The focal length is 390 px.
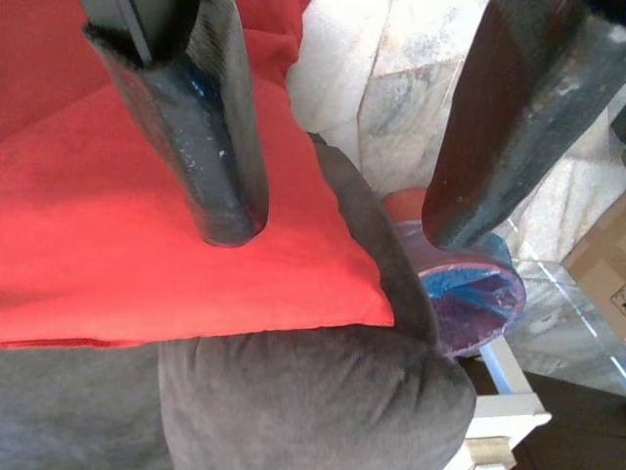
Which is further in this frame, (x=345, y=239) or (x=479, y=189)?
(x=345, y=239)

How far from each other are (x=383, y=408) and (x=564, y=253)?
2.977 ft

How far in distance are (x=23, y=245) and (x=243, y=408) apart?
0.169 m

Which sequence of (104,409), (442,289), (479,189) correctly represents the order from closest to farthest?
(479,189) < (104,409) < (442,289)

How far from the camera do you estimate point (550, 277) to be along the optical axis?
1020mm

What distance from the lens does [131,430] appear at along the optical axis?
0.481m

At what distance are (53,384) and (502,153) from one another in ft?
1.560

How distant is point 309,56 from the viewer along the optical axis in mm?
617

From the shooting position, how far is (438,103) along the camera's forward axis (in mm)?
684

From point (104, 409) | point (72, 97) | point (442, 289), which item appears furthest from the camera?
point (442, 289)

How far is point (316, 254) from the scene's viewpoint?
0.246 meters

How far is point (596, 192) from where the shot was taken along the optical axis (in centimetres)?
83.3

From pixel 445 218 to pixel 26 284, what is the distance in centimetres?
21.2

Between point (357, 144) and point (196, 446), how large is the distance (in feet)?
1.875

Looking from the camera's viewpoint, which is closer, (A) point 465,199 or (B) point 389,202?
(A) point 465,199

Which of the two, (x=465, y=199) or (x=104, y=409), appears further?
(x=104, y=409)

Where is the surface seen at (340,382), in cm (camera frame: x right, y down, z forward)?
(1.7, 9.9, 26.7)

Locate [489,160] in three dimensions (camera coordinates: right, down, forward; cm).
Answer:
(3.1, -1.4, 6.8)

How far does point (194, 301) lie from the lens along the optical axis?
0.222m

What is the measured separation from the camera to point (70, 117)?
23.3 cm

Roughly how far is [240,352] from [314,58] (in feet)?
1.683

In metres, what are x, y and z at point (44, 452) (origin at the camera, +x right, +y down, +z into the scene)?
(-0.351, 0.275, 0.492)

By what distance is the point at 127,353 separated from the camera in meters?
0.384
